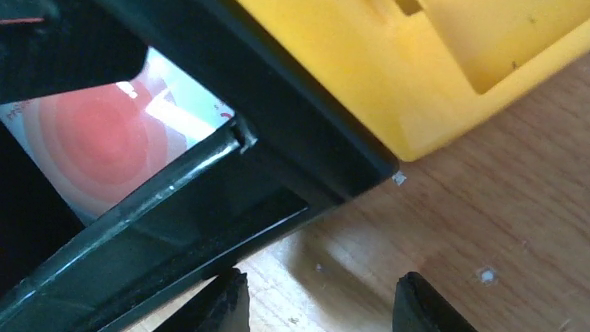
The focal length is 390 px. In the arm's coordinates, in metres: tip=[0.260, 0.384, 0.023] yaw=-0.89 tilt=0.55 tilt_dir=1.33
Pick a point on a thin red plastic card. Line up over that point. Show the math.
Thin red plastic card: at (95, 139)
Where the gripper would land: (337, 272)
Offset right in the image ≈ -0.073 m
Offset up in the image ≈ 0.036 m
Image right, in the arm's axes = (cos(yaw), sin(yaw)) = (cos(-0.89), sin(-0.89)) = (0.629, -0.777)
Image up, in the arm's axes = (-sin(yaw), cos(yaw)) = (0.777, 0.629)
Move = offset right × image right + offset up × image up = -0.073 × (0.629, -0.777) + 0.036 × (0.777, 0.629) = (-0.018, 0.079) m
Target = tip + move = (0.260, 0.384) + (-0.018, 0.079) = (0.242, 0.463) m
Distance to move = √((-0.018)² + 0.079²) = 0.081 m
Lined up to begin with (within 0.02 m)? 0.081 ≥ 0.02, so no
